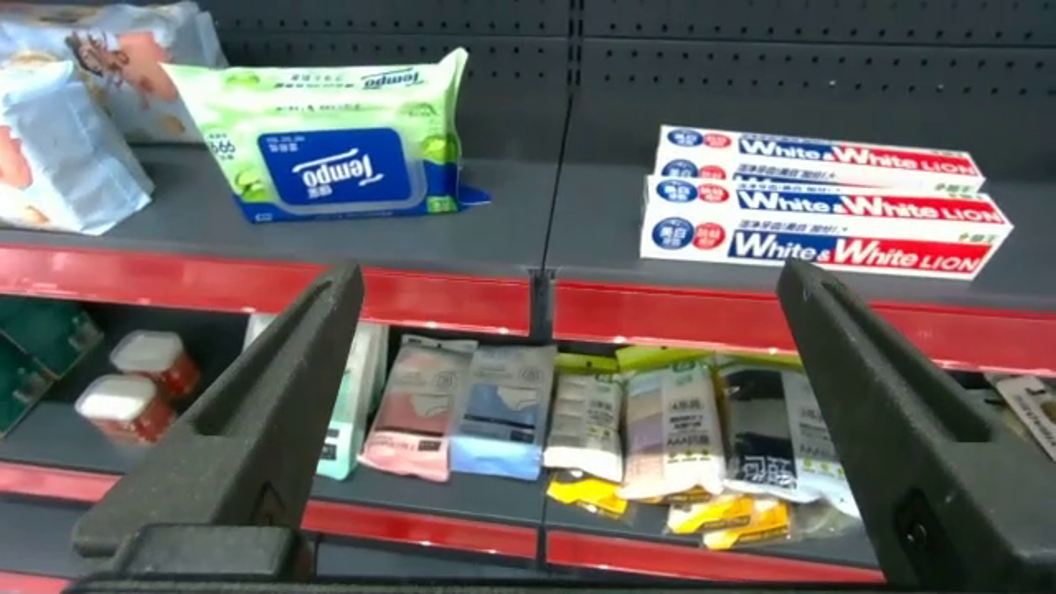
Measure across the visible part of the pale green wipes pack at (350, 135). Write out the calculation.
True span: about 16.9 cm
Endpoints: (204, 144), (456, 130)
Span in the image = sqrt((456 - 204)^2 + (144 - 130)^2) = 252 px
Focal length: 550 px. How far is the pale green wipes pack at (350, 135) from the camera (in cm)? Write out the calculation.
Distance from the camera = focal length * true span / span in the image = 550 * 16.9 / 252 = 36.9 cm
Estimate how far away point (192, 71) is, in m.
0.352
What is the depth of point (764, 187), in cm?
34.1
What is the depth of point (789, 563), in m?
0.582
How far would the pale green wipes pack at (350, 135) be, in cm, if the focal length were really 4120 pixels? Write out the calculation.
Distance from the camera = focal length * true span / span in the image = 4120 * 16.9 / 252 = 276.3 cm
